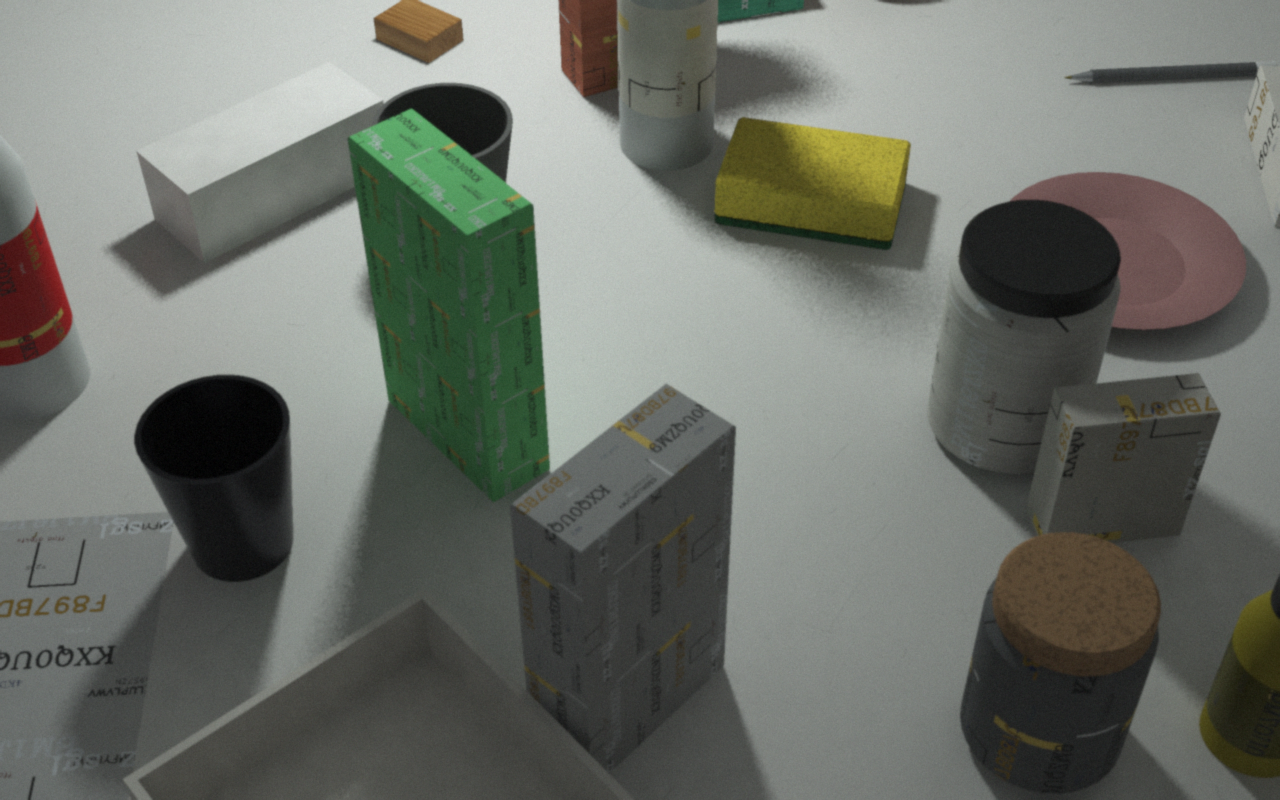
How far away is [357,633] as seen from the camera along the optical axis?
0.740 meters

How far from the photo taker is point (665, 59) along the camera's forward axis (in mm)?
990

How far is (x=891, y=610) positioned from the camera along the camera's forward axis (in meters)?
0.799

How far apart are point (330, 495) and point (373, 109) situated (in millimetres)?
276

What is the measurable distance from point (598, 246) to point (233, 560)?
12.16 inches

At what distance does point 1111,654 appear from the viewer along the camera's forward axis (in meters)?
0.658

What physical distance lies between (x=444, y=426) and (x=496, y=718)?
168mm

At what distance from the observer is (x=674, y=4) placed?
964mm

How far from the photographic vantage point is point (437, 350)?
81.4 centimetres

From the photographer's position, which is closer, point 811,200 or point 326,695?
point 326,695

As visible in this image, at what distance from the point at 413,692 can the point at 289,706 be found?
0.196 ft

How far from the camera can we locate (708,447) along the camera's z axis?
0.656 metres

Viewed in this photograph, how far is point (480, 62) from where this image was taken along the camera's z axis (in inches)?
44.66

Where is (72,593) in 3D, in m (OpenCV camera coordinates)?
(-0.275, 0.094, 0.809)

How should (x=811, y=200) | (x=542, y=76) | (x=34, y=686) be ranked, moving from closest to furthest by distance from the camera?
(x=34, y=686) < (x=811, y=200) < (x=542, y=76)

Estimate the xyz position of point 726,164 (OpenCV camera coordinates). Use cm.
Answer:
(5.2, -14.1, 99.7)

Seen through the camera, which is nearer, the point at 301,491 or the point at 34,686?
the point at 34,686
